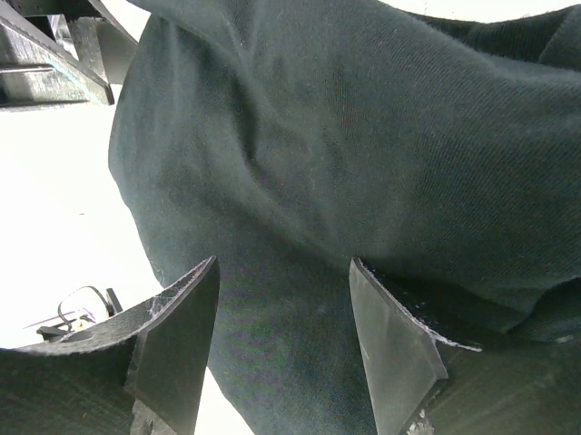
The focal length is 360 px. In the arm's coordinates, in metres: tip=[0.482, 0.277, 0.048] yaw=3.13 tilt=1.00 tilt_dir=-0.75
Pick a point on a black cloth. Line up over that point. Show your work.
Black cloth: at (363, 180)
Where the gripper would land: (308, 259)
Error right in the image: about 0.032 m
Error up in the image: about 0.039 m
Image right, in the arm's axes = (cos(yaw), sin(yaw)) = (cos(3.13), sin(3.13)) = (-1.000, 0.012)
Image up, in the arm's axes = (-sin(yaw), cos(yaw)) = (-0.012, -1.000)
Move = error right * image right + error up * image up = 0.032 * (-1.000, 0.012) + 0.039 * (-0.012, -1.000) = (-0.032, -0.039) m
Target = tip + move = (0.482, 0.277) + (-0.032, -0.039) = (0.450, 0.238) m
Distance to move = sqrt((-0.032)^2 + (-0.039)^2) = 0.050 m
Lined up already (within 0.02 m)? 0.050 >= 0.02, so no
